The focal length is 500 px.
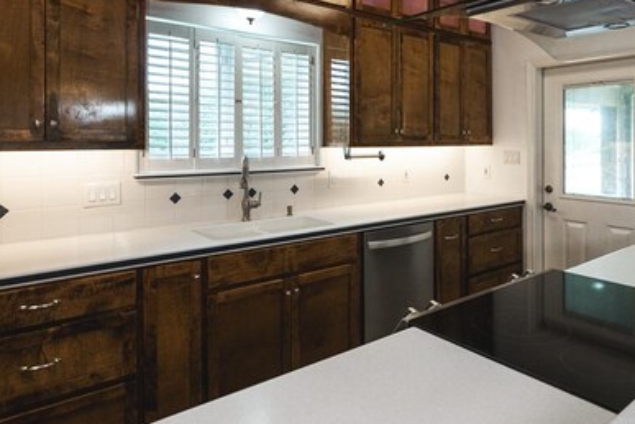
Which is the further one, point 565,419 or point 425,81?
point 425,81

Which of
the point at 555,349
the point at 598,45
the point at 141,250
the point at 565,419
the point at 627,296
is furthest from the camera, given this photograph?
the point at 598,45

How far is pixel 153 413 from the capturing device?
222 cm

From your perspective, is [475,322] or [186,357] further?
[186,357]

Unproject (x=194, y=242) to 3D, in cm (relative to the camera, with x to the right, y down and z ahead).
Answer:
(-55, 14, 237)

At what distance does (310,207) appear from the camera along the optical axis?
3.34 metres

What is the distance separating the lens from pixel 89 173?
8.51 ft

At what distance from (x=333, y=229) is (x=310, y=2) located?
1351 mm

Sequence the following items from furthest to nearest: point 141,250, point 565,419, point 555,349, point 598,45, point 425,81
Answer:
1. point 425,81
2. point 598,45
3. point 141,250
4. point 555,349
5. point 565,419

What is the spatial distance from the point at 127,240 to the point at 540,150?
3081 mm

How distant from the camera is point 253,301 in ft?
8.10

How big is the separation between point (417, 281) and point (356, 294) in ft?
1.61

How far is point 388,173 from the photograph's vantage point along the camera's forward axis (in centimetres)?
378

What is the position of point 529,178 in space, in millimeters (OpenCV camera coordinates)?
(1709, -269, 3867)

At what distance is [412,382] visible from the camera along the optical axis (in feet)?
3.32

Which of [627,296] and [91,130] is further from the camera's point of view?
[91,130]

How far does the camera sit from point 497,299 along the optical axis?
61.1 inches

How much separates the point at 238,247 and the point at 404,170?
6.21ft

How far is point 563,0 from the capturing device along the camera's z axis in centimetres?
122

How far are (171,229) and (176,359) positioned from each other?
2.50 ft

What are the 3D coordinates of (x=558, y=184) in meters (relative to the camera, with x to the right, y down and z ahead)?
(1.92, -0.21, 3.79)

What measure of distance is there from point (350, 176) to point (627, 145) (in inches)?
78.5

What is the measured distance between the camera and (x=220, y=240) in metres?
2.41
